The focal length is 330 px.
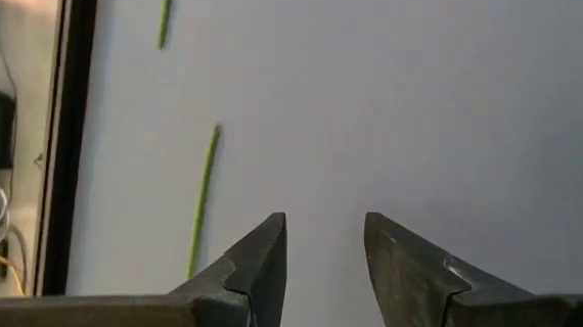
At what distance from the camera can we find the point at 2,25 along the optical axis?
205.7 cm

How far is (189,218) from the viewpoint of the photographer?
0.216 m

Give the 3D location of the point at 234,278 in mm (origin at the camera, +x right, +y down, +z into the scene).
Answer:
(-11, 22, 64)

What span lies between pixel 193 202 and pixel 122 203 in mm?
72

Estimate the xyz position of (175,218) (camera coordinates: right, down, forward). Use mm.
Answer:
(-78, 37, 222)

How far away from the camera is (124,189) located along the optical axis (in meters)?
0.249

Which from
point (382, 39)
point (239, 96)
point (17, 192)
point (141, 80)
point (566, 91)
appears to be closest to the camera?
point (566, 91)

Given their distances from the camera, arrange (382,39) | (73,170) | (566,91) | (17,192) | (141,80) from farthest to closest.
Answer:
(17,192), (73,170), (141,80), (382,39), (566,91)

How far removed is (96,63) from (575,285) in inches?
12.98

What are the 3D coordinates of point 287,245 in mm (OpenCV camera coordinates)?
(-2, 45, 182)

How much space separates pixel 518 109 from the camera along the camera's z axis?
0.133m

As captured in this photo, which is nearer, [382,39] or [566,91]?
[566,91]

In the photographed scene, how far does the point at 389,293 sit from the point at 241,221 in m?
0.126

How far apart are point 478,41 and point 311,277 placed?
13.7 cm

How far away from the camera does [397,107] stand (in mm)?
156

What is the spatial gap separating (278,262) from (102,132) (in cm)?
23.6

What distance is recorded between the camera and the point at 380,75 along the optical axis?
0.526 feet

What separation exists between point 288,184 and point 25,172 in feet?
7.662

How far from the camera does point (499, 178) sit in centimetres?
13.5

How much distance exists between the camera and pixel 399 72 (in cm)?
15.6

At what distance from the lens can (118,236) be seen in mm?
249

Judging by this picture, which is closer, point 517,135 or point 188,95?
point 517,135

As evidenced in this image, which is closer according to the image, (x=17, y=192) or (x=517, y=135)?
(x=517, y=135)
